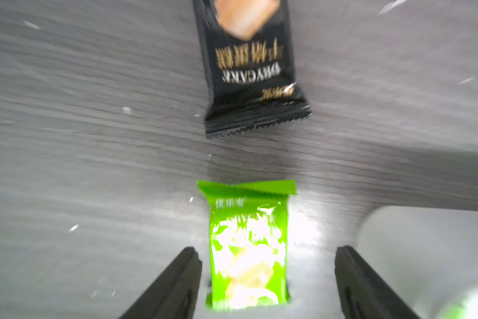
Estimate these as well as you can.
[request] To center the black packet seen at 247,45 on the gripper's axis, what sideways and vertical motion is required?
[reply] Lining the jaws up with the black packet seen at 247,45 requires a translation of 0.7 cm left and 8.0 cm up.
[request] Say whether the green packet seen at 249,246 is less than 5 cm from the pincer tips. Yes or no?
[reply] Yes.
[request] What is the remaining forward travel for the fingers to reach the black packet seen at 247,45?
[reply] The remaining forward travel before the fingers are even with the black packet seen at 247,45 is 4.7 cm.
